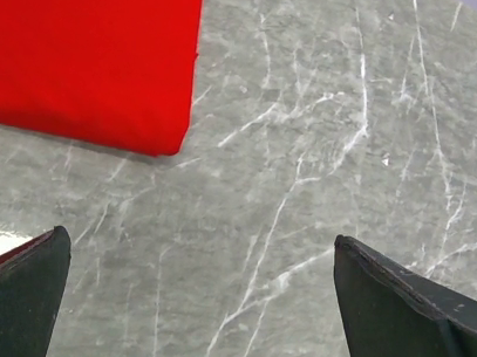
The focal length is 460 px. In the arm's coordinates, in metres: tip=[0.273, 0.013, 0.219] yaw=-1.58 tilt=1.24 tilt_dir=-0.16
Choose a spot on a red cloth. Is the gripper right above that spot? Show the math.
Red cloth: at (47, 19)
Spot straight below the gripper: (88, 296)
Gap right in the picture ≈ -0.058 m
Gap up in the picture ≈ 0.197 m
Picture right, in the arm's axes = (cos(yaw), sin(yaw)) = (cos(-1.58), sin(-1.58)) = (-0.009, -1.000)
Picture up, in the arm's axes = (-sin(yaw), cos(yaw)) = (1.000, -0.009)
Move = gap right * picture right + gap up * picture up = -0.058 * (-0.009, -1.000) + 0.197 * (1.000, -0.009) = (0.198, 0.056) m
New position = tip + move = (0.273, 0.013) + (0.198, 0.056) = (0.471, 0.069) m
Distance to move = sqrt(0.198^2 + 0.056^2) = 0.206 m
Lined up (within 0.02 m)? 0.206 >= 0.02, so no
